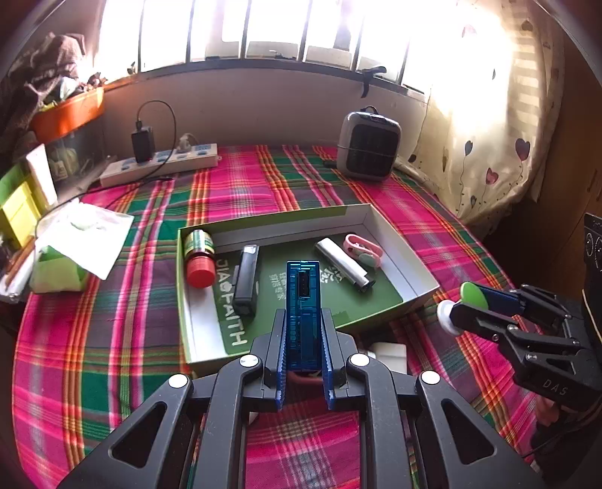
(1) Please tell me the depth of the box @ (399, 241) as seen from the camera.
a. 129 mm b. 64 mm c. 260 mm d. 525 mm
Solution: c. 260 mm
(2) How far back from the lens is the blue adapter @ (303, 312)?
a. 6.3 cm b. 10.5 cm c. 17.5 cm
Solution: b. 10.5 cm
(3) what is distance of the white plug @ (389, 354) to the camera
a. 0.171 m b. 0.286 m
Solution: a. 0.171 m
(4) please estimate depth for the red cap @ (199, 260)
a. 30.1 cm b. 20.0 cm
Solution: b. 20.0 cm
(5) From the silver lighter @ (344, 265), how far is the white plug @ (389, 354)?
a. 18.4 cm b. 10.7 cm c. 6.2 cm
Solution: b. 10.7 cm
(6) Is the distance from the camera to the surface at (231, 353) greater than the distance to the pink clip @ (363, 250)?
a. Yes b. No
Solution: b. No
